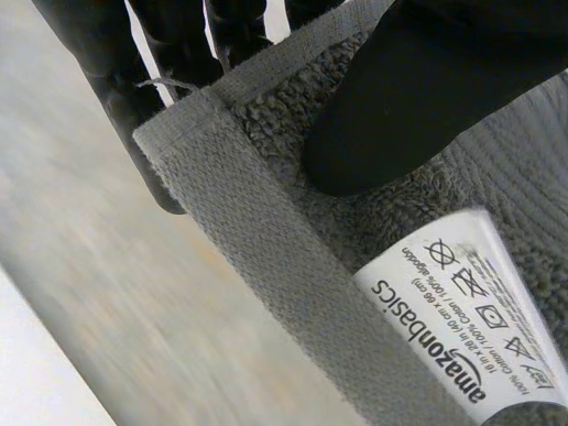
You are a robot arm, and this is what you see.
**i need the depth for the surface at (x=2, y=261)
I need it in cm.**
59.7 cm

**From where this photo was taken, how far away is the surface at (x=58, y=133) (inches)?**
24.7 in

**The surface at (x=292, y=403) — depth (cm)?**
51.5 cm

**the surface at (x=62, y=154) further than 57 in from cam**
No

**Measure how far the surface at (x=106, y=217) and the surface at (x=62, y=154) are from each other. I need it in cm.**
11.9 cm

